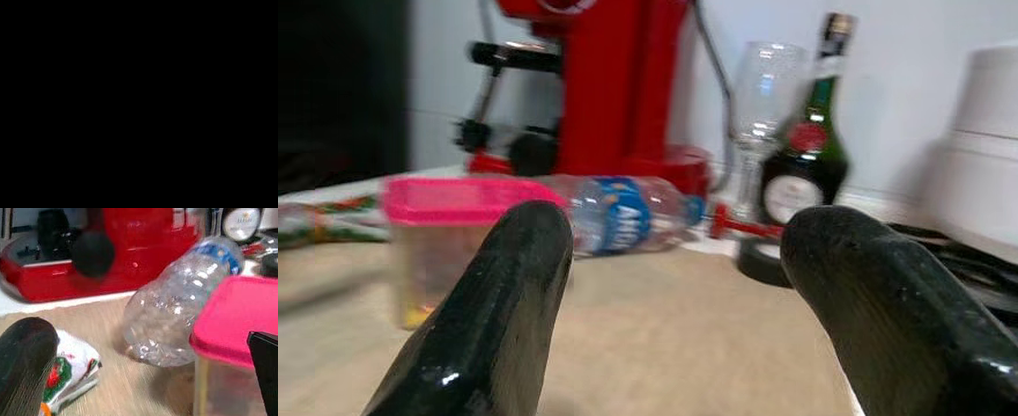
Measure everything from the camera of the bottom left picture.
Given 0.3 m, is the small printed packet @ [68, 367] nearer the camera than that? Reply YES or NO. YES
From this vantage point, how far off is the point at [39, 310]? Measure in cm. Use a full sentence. The point at [39, 310] sits 34.1 cm from the camera.
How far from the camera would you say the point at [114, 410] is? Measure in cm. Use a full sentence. The depth of the point at [114, 410] is 20.1 cm.
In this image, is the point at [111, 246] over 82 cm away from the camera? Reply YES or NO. NO
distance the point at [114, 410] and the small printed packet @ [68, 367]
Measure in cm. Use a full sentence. As the crow flies, the point at [114, 410] to the small printed packet @ [68, 367] is 4.2 cm.
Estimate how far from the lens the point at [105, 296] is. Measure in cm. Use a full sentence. The point at [105, 296] is at a depth of 37.2 cm.
